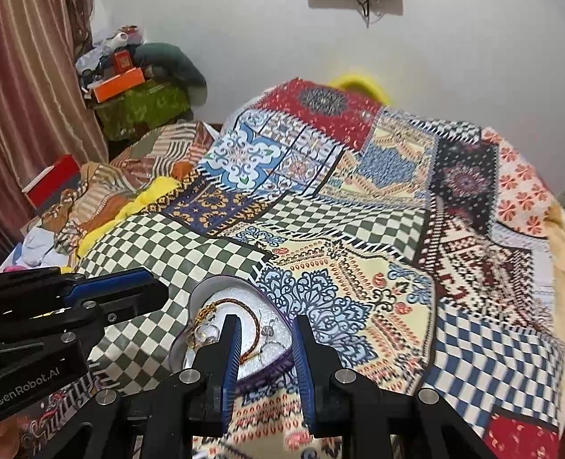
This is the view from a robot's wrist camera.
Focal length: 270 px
Looking through the camera, the bedspread at 405,274 is about 0.247 m away.
Looking through the camera, the spot at 448,365 is about 0.167 m away.
Looking through the camera, the spot at 91,97 is about 1.204 m away.
Looking through the camera, the spot at 219,36 is about 1.212 m away.
